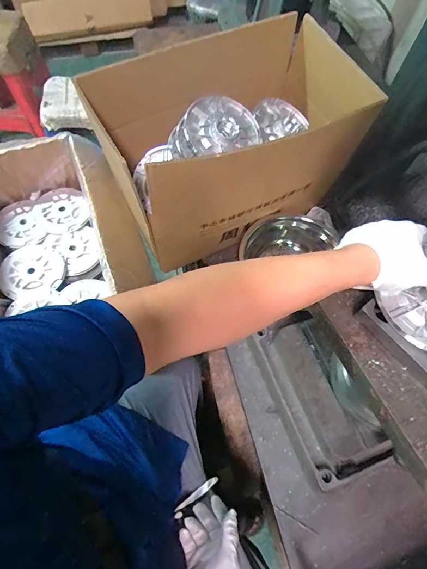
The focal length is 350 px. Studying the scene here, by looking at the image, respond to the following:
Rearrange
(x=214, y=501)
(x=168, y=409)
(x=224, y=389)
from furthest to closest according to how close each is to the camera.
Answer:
(x=224, y=389) → (x=168, y=409) → (x=214, y=501)

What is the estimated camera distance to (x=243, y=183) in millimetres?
610

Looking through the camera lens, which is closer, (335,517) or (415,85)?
(335,517)

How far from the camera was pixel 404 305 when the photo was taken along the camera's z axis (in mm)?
385

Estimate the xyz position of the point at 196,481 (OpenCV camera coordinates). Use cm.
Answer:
(-2.9, 33.5, 58.8)

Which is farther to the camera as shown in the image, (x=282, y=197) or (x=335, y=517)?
(x=282, y=197)

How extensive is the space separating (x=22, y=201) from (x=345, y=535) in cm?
96.0

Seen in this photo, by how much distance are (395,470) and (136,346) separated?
56.4 cm

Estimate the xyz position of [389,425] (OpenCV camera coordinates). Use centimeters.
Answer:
(18.7, 15.0, 36.8)

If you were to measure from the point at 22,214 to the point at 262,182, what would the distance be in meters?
0.584

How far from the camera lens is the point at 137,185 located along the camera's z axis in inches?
26.03

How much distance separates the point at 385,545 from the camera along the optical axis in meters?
0.570

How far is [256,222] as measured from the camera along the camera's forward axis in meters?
0.770

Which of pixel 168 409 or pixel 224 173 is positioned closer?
pixel 224 173

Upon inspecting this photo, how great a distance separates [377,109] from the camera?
60.3 centimetres

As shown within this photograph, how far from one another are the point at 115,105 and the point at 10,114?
1324mm

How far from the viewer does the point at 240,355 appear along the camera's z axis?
27.62 inches

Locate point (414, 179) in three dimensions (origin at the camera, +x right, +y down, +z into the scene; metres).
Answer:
(0.547, -0.286, 0.942)

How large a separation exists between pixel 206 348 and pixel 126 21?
235.5cm

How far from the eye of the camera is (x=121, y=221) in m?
0.782

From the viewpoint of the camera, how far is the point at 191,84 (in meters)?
0.721

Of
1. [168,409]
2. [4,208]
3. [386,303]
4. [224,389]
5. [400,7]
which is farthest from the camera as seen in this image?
[400,7]

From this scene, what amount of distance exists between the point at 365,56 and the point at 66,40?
1.611m
